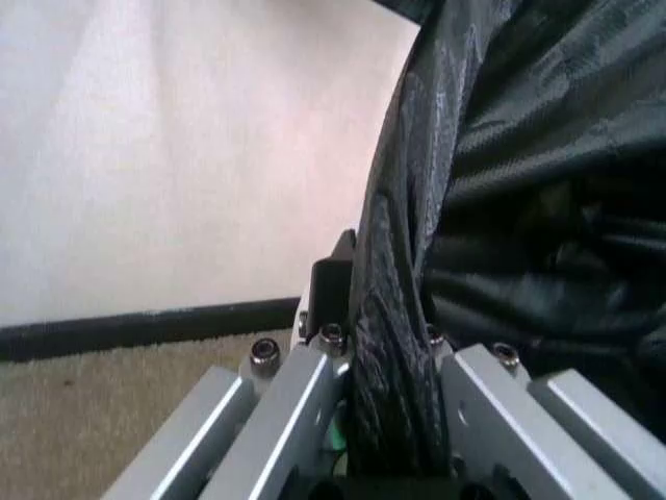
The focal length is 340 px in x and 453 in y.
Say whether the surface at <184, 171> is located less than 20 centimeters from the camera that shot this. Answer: Nope
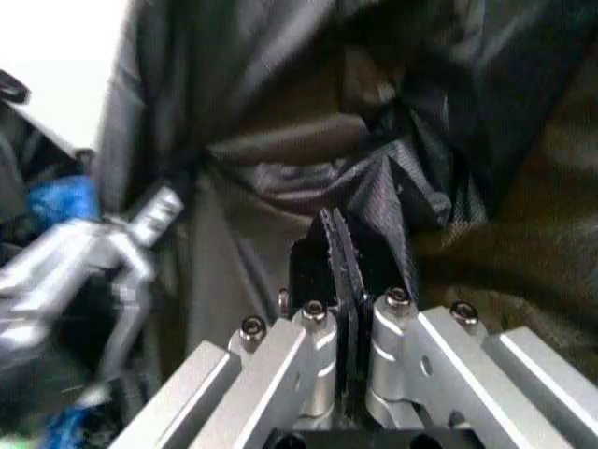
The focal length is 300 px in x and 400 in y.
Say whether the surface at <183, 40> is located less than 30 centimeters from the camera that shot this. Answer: Yep
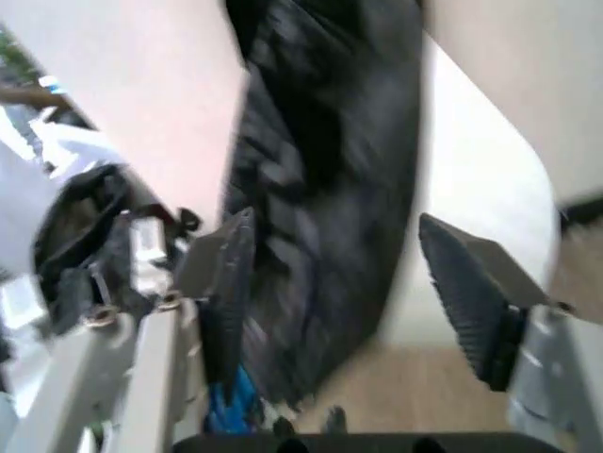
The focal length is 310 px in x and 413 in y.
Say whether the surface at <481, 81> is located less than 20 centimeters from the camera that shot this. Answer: Nope
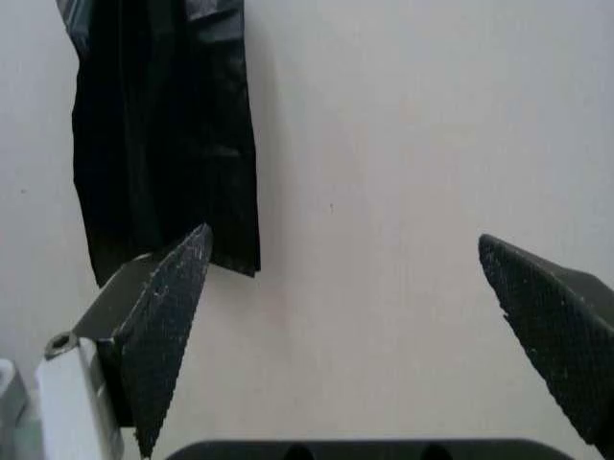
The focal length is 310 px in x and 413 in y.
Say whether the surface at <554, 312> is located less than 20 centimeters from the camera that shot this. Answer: Yep
